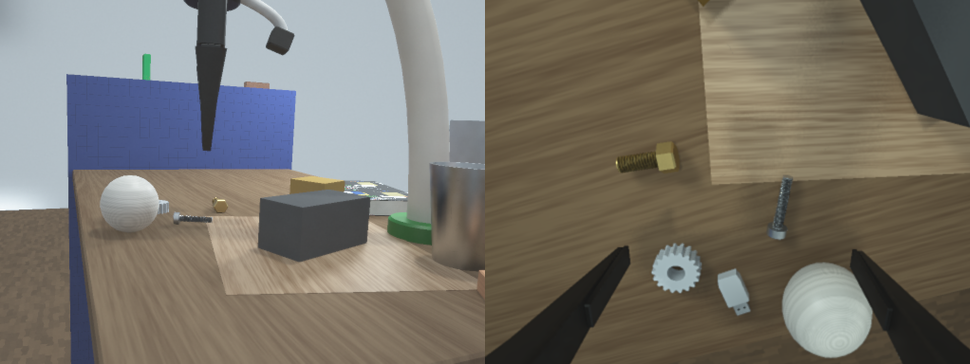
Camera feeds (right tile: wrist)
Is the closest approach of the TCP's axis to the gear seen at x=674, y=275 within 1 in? nope
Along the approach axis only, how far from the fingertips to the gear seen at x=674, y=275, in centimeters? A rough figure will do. Approx. 8 cm.
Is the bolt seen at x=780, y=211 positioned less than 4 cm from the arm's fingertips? nope
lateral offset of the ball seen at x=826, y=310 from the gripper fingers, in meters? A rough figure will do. 0.05 m right or so.
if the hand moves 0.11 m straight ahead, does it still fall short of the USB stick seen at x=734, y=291 nope
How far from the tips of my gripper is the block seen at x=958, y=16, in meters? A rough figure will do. Around 0.16 m to the block seen at x=958, y=16.
